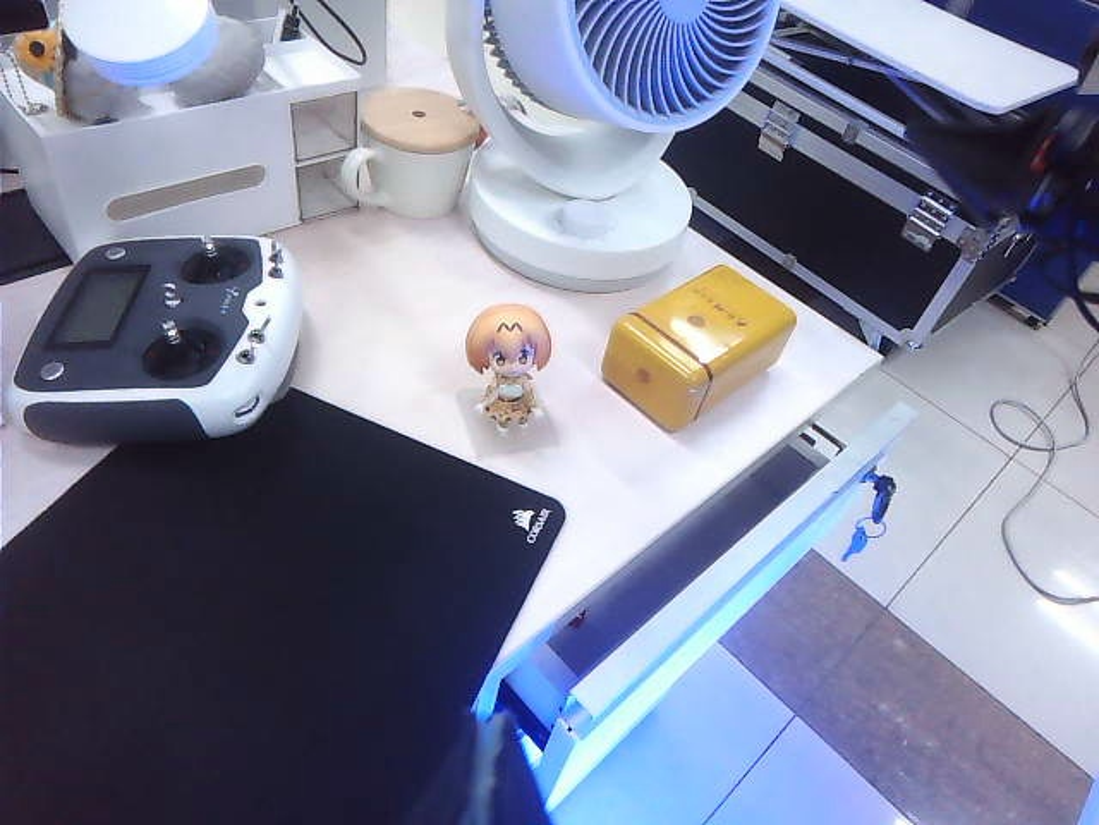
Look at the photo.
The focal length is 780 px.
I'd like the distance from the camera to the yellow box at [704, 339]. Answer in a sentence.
The camera is separated from the yellow box at [704, 339] by 570 mm.
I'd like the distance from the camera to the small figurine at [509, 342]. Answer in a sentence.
The camera is separated from the small figurine at [509, 342] by 489 mm.
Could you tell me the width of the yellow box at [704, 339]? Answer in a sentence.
To fit around the yellow box at [704, 339], the fingers should spread 87 mm.
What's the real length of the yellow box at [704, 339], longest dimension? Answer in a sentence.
Based on the photo, the length of the yellow box at [704, 339] is estimated at 144 mm.
